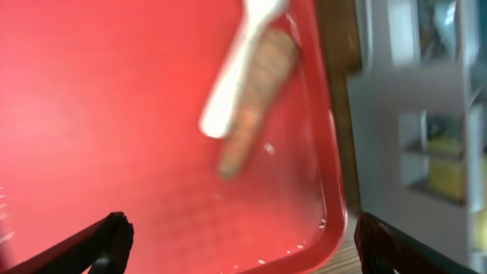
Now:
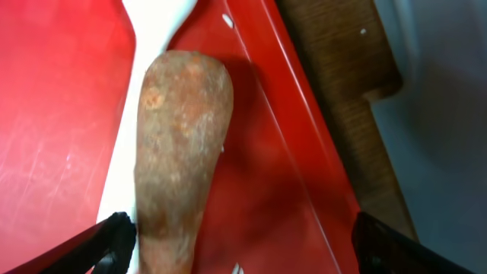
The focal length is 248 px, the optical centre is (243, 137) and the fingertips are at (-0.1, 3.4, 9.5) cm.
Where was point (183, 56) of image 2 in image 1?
[284, 35]
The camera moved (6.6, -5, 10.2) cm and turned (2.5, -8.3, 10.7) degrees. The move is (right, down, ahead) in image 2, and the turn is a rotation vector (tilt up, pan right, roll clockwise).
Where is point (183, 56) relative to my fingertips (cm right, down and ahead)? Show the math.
Same point in image 1: (284, 35)
Lens distortion: small
With the camera's turn undone = (284, 35) rotated by (-2.5, 8.3, -10.7) degrees = (302, 35)
Shift in x = 302 - 183 = 119 px
Pixels from centre = 302 - 243 = 59 px
Depth = (focal length × move right - pixels from centre × move ahead) / shift = (248 × 6.6 - 59 × 10.2) / 119 = (1636.8 - 601.8) / 119 = 1035 / 119 = 8.7 cm
Right of the camera = (x - centre x) × depth / focal length = (183 - 243) × 8.7 / 248 = -2.1 cm
Down from the camera = (y - centre y) × depth / focal length = (56 - 137) × 8.7 / 248 = -2.8 cm
From the fingertips = (right, down, depth) - fingertips = (-2.1, -2.8, 8.7) - (-0.1, 3.4, 9.5) = (-2.0, -6.2, -0.8) cm
Between the fingers? no
